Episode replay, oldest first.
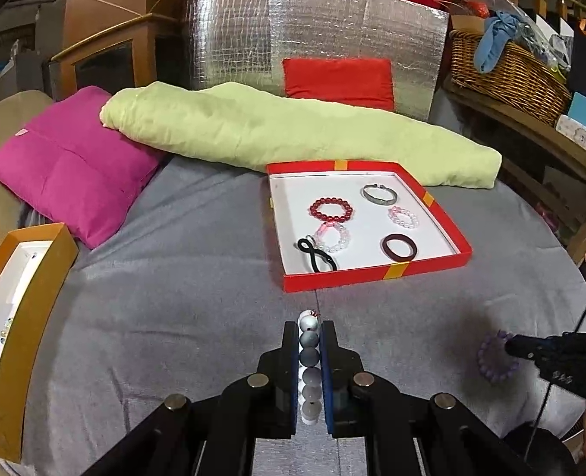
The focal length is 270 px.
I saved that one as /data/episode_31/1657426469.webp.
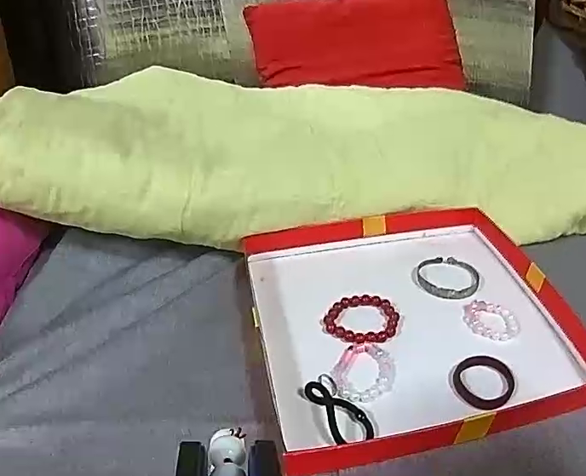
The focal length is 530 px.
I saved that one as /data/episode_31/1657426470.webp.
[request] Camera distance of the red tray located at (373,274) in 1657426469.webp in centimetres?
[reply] Roughly 29.5 centimetres.
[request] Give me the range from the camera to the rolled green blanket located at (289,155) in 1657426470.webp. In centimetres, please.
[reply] 54.2 centimetres, roughly.
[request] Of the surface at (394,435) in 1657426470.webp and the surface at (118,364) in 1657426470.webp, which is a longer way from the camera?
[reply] The surface at (118,364) in 1657426470.webp sits farther back.
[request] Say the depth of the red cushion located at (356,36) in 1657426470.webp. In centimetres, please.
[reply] I'd estimate 96.2 centimetres.
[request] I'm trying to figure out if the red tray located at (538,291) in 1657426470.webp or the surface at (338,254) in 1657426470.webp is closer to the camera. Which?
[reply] The red tray located at (538,291) in 1657426470.webp is in front.
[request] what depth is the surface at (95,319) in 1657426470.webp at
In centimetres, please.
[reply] Roughly 45.7 centimetres from the viewpoint.
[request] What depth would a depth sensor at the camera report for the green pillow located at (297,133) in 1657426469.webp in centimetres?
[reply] Roughly 45.7 centimetres from the viewpoint.
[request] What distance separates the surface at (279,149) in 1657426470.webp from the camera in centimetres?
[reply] Looks like 55.0 centimetres.
